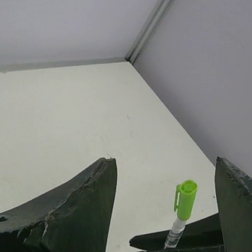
[request] Distance between end-effector fingertips and the light green pen cap near (x=186, y=199)? Round it.
[reply] ~7cm
